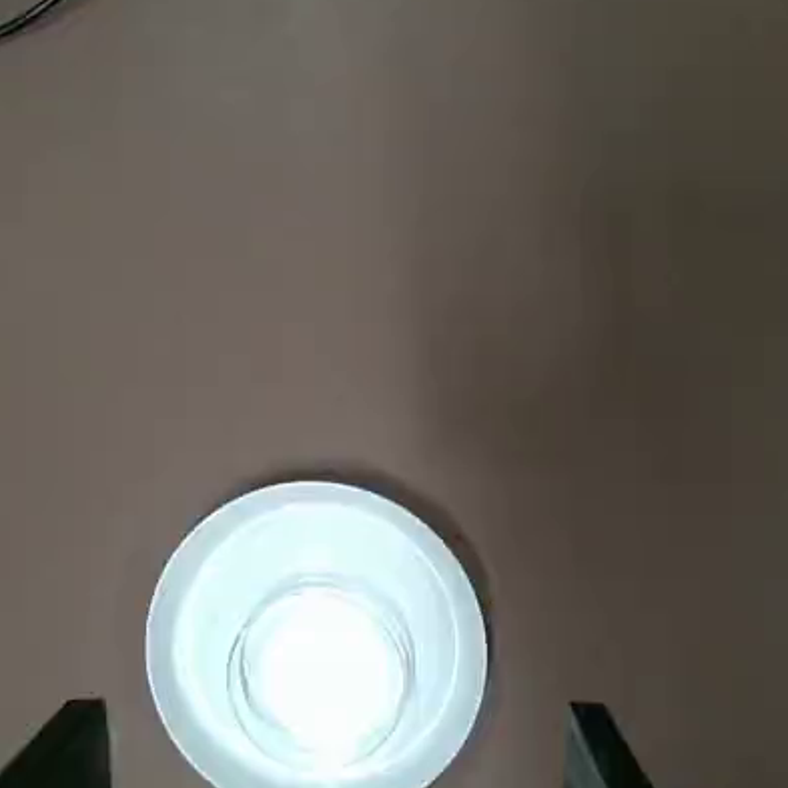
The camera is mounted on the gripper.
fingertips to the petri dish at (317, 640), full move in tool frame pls Go 0.032 metres to the left, 0.083 metres down and 0.267 metres forward.
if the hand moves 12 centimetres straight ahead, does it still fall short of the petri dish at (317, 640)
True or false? true
